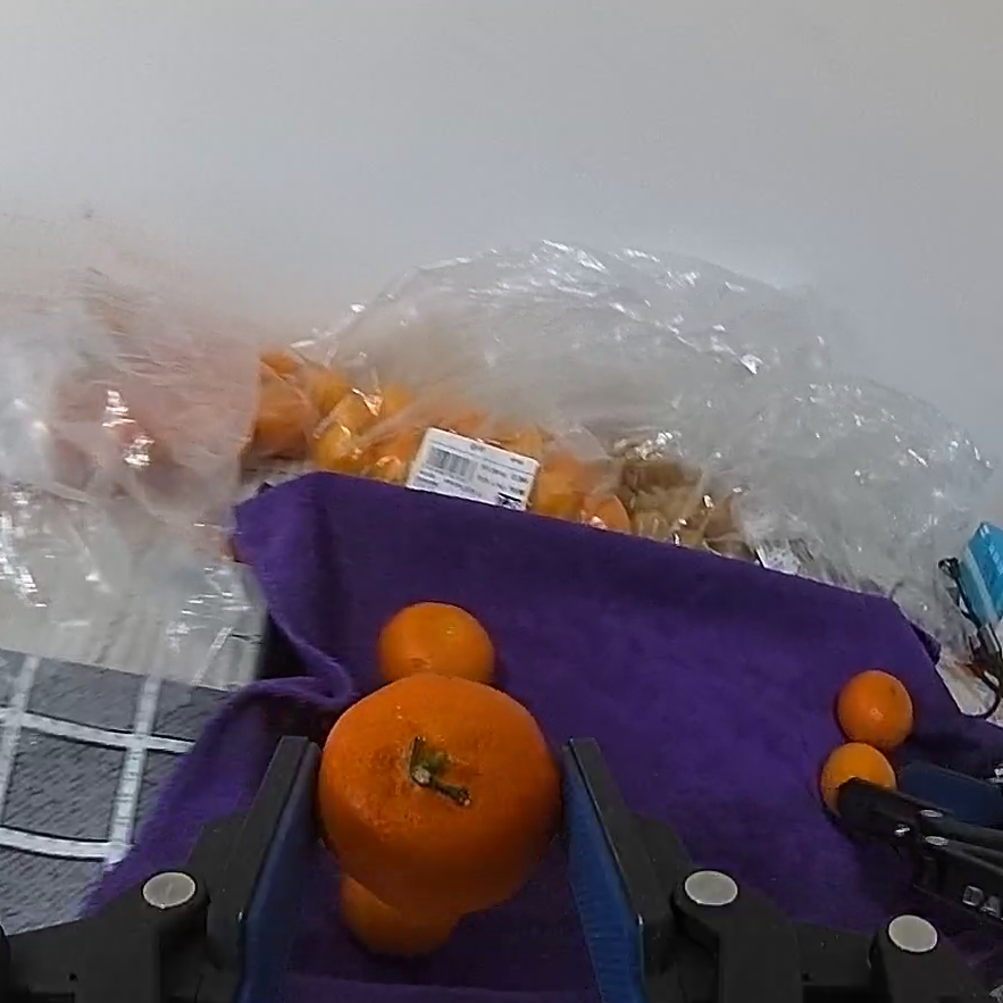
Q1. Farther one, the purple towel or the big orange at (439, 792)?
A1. The purple towel is further.

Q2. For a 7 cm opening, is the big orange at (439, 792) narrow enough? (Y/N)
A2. Y

